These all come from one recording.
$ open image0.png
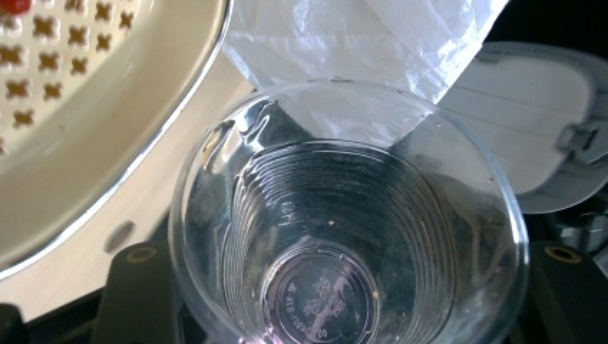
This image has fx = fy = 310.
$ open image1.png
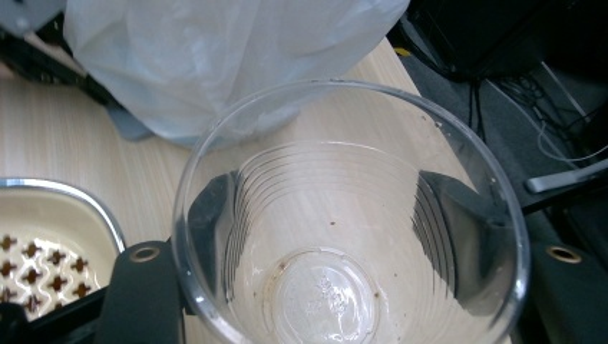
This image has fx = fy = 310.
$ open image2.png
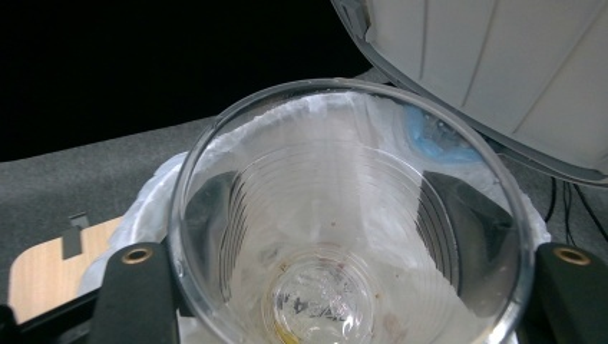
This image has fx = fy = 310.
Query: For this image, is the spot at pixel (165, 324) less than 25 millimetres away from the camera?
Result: Nope
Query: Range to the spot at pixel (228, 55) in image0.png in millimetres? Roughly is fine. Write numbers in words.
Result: Two hundred seventy-four millimetres
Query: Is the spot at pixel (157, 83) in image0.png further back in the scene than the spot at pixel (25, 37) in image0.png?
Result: Yep
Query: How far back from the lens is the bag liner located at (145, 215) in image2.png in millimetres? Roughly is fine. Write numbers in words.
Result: One hundred sixty millimetres
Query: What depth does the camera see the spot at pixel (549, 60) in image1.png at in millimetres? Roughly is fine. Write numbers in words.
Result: One thousand eight hundred eighty-five millimetres
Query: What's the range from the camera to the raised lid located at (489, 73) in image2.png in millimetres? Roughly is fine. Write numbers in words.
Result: One hundred fifty-eight millimetres
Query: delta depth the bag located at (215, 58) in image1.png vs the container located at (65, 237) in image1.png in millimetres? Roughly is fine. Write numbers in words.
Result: Twenty-eight millimetres
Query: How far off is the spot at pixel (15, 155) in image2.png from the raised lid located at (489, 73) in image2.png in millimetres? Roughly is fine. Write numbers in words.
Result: One thousand four hundred forty-two millimetres
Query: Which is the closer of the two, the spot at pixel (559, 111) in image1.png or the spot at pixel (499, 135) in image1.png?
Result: The spot at pixel (499, 135) in image1.png
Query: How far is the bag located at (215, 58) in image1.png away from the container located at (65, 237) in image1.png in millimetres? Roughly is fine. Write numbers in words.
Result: One hundred twenty-four millimetres
